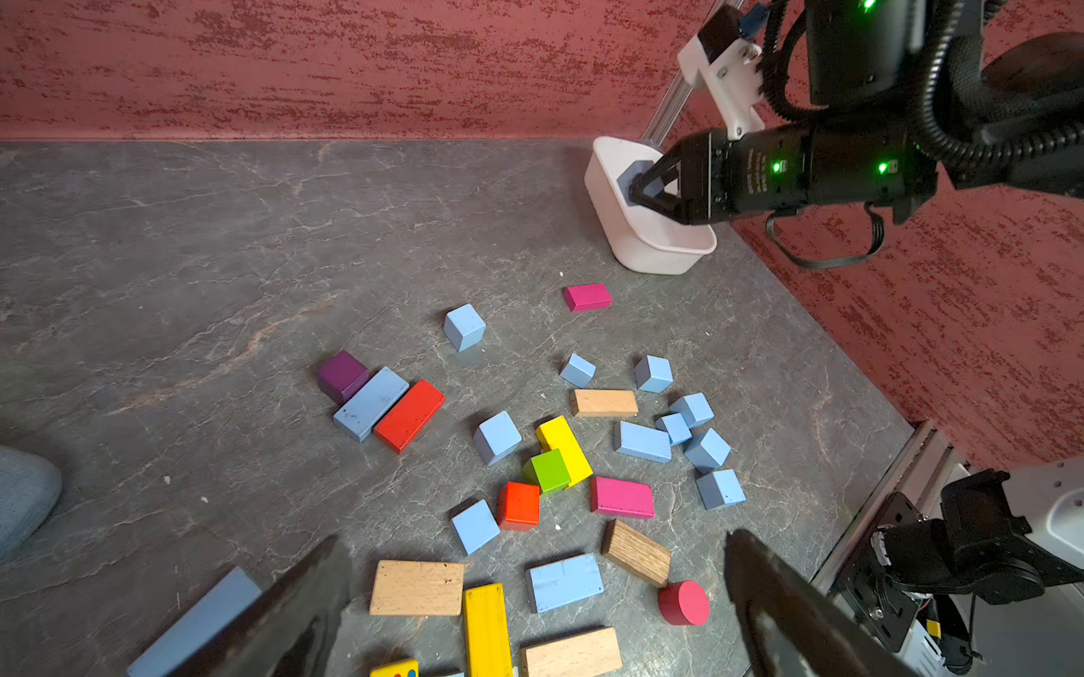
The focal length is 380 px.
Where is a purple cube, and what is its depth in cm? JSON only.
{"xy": [344, 374], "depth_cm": 32.3}
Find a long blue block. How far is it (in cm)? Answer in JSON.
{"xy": [645, 443], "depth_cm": 40.5}
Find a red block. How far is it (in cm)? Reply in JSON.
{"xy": [408, 417], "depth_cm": 33.5}
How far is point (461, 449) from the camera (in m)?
0.352
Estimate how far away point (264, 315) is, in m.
0.356
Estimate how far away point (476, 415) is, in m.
0.374
